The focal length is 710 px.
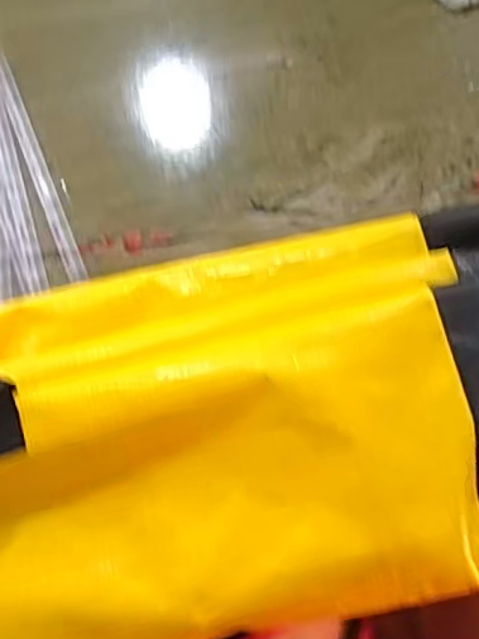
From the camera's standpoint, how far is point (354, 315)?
0.408m

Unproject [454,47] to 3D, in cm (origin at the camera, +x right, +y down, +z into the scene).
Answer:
(16.9, -21.4, 55.1)

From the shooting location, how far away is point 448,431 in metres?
0.390

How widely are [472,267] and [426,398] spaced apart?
4.08 inches

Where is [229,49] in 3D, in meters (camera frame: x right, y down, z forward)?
(-0.008, -0.212, 0.555)

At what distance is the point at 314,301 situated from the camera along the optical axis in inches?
16.48

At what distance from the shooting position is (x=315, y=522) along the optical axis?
366 mm

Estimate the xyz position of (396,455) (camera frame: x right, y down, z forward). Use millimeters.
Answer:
(85, 73, 379)

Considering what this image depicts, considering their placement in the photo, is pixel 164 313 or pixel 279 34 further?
pixel 279 34

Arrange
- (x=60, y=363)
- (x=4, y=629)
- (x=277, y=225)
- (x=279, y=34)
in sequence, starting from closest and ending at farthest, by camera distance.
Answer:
(x=4, y=629) → (x=60, y=363) → (x=277, y=225) → (x=279, y=34)

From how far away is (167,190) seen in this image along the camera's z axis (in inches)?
20.23

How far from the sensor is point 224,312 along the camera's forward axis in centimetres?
42.3

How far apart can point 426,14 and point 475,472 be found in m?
0.375

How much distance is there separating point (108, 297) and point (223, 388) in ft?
0.359

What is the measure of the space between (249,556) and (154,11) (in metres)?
0.431

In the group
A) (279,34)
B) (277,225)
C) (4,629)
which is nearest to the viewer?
(4,629)

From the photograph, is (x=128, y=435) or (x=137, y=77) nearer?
(x=128, y=435)

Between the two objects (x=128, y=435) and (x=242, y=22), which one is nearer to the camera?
(x=128, y=435)

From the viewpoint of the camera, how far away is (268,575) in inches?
14.25

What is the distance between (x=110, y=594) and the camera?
362mm

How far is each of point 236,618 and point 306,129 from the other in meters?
0.342

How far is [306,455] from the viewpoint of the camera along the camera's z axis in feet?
1.219

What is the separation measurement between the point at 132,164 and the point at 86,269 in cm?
8.8
